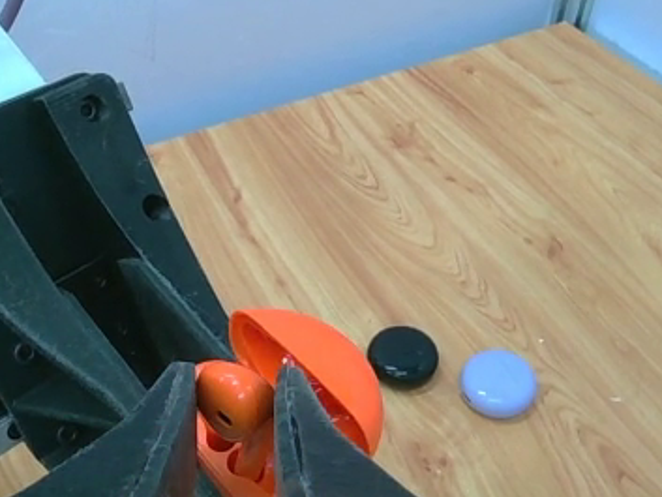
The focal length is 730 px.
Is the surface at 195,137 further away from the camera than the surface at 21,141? yes
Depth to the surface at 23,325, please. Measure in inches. approximately 6.9 inches
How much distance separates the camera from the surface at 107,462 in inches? approximately 3.6 inches
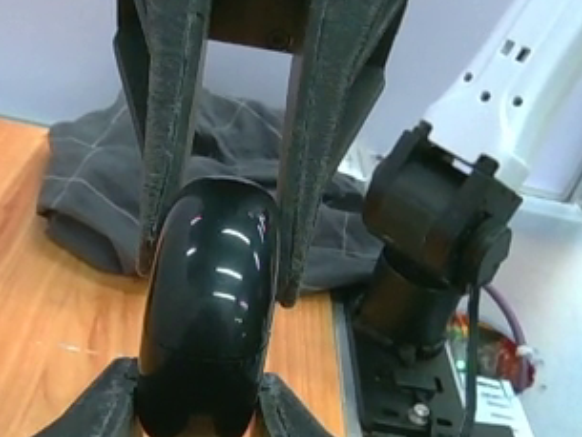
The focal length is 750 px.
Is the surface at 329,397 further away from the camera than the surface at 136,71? yes
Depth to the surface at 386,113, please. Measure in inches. approximately 31.7 inches
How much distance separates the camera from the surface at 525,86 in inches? approximately 17.7 inches
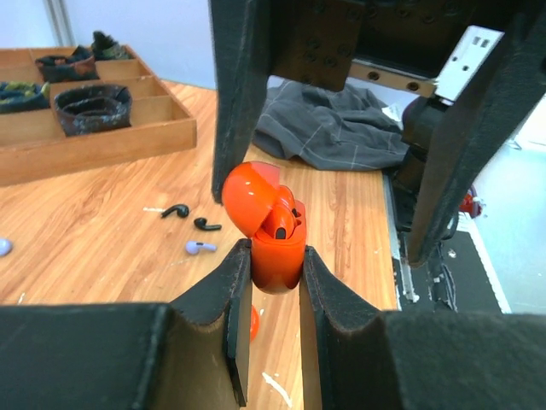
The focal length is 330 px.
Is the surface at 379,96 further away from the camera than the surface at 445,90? yes
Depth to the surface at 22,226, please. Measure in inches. approximately 14.1 inches
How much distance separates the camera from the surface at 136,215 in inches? approximately 15.6 inches
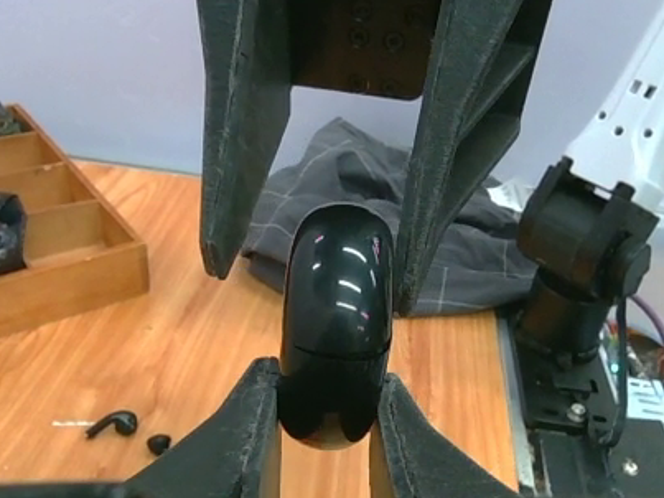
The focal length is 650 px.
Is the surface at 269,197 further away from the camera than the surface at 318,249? yes
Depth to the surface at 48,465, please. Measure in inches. approximately 15.1 inches
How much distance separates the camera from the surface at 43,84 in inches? approximately 31.6 inches
